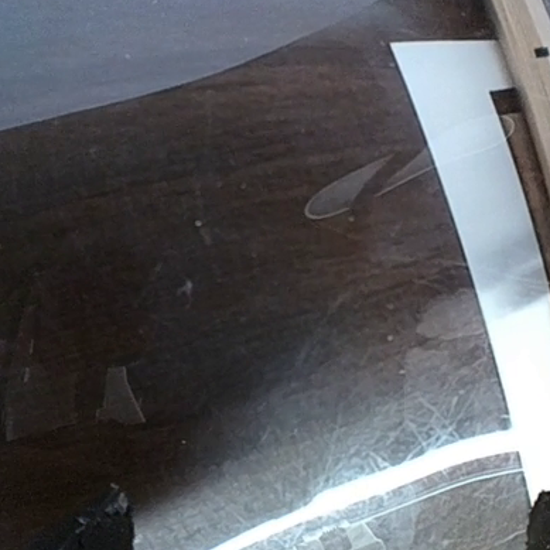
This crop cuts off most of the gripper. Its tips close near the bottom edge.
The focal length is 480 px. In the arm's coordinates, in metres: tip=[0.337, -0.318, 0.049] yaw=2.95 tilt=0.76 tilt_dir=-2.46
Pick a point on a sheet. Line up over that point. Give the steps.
Sheet: at (217, 280)
Going straight down, the gripper lands at: (258, 479)
Offset right in the picture ≈ -0.013 m
Offset up in the picture ≈ 0.056 m
Picture right, in the arm's axes = (cos(yaw), sin(yaw)) = (cos(2.95), sin(2.95)) = (-0.982, 0.190)
Picture up, in the arm's axes = (-sin(yaw), cos(yaw)) = (-0.190, -0.982)
Move = offset right × picture right + offset up × picture up = -0.013 × (-0.982, 0.190) + 0.056 × (-0.190, -0.982) = (0.002, -0.057) m
New position = tip + move = (0.337, -0.318) + (0.002, -0.057) = (0.339, -0.375) m
Distance to move = √(0.002² + (-0.057)²) = 0.057 m
Lined up before the move (within 0.02 m)? 0.057 ≥ 0.02, so no
